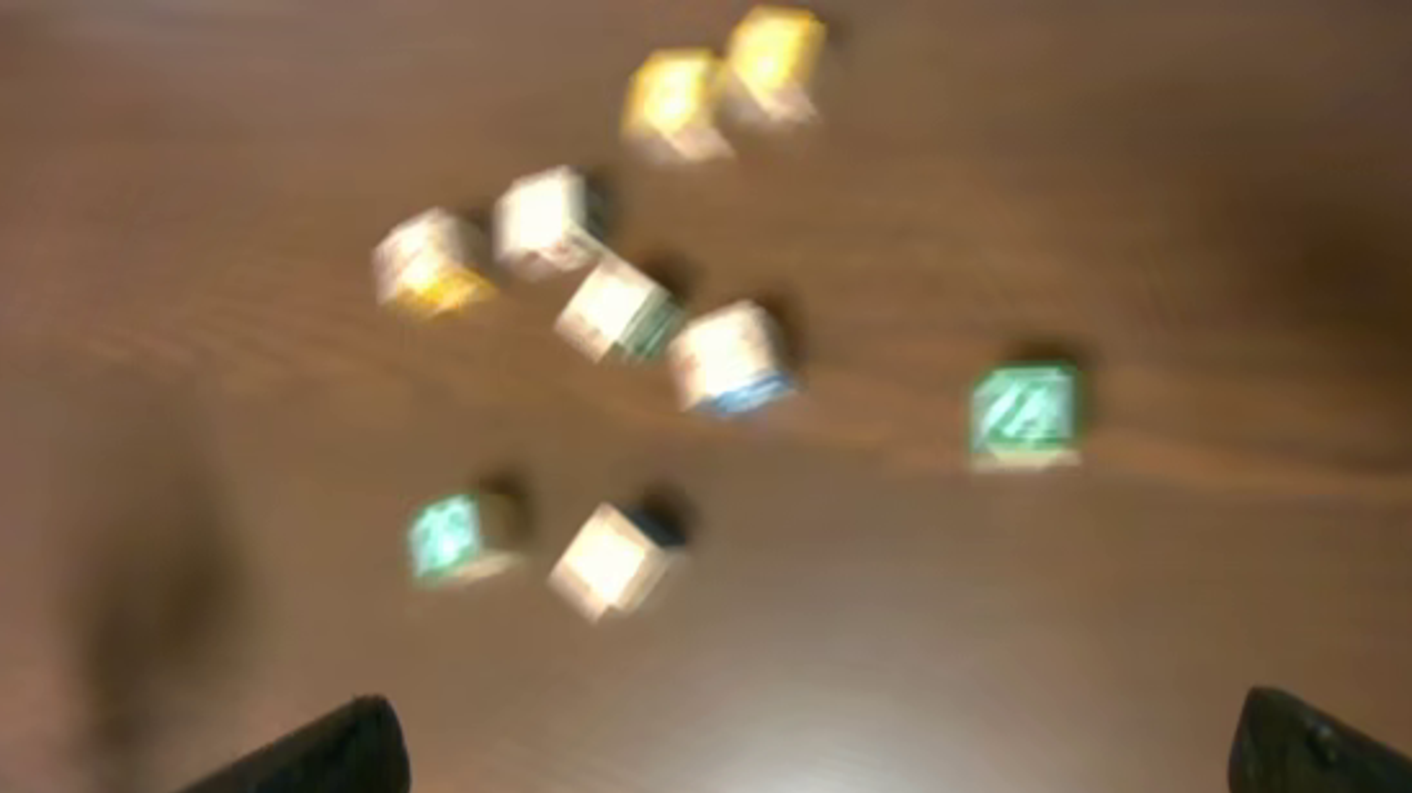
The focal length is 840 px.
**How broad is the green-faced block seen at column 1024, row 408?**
36 millimetres

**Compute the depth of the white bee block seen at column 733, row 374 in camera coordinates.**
328 millimetres

